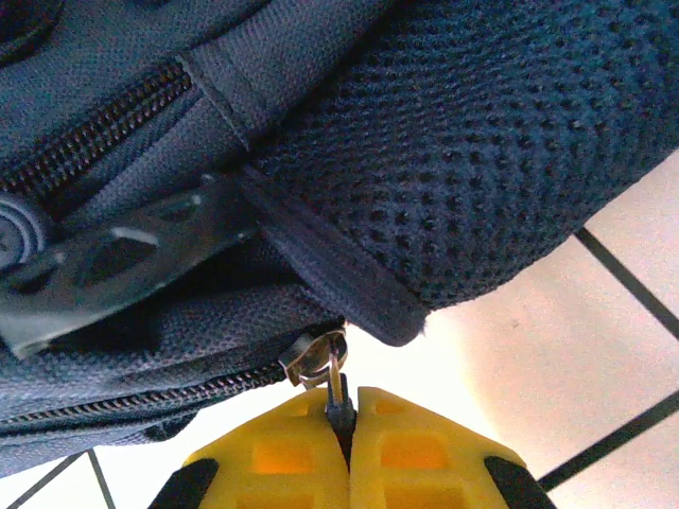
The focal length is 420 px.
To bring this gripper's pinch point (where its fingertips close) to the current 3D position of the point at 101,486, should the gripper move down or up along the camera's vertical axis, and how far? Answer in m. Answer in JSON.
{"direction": "down", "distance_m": 0.060}

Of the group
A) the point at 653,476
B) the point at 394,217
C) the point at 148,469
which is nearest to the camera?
the point at 394,217

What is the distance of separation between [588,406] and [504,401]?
0.022 metres

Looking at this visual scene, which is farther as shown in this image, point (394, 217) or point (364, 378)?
point (364, 378)

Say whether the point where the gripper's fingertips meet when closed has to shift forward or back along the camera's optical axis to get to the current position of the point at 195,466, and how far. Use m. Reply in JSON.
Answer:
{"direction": "back", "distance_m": 0.031}

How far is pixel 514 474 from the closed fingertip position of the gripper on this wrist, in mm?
42

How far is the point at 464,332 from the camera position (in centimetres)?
13.2

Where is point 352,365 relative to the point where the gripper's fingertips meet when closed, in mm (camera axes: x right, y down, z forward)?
(3, 2, 50)

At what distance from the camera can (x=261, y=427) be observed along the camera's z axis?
0.239 ft

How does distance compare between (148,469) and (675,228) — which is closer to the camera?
(675,228)

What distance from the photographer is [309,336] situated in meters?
0.078

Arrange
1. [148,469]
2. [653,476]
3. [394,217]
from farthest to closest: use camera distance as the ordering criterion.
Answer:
[148,469]
[653,476]
[394,217]

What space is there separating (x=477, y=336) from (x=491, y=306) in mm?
10

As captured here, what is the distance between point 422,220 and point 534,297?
7.4cm

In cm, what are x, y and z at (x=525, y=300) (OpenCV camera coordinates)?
(5.7, 1.3, 12.8)

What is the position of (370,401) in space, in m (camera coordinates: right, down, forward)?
(0.006, 0.028, 0.082)

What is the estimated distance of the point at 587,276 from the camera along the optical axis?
0.403 ft

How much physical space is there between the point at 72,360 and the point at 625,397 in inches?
5.21

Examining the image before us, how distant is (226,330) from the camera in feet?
0.222

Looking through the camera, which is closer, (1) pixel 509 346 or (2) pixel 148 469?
(1) pixel 509 346

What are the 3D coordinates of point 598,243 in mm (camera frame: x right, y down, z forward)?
(77, -5, 123)

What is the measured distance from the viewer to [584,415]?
11.8 centimetres

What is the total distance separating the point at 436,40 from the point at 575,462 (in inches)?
4.57

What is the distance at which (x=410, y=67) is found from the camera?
8.3 cm

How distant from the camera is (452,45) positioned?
0.270 ft

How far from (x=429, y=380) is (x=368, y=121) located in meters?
0.087

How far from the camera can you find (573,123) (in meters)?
0.072
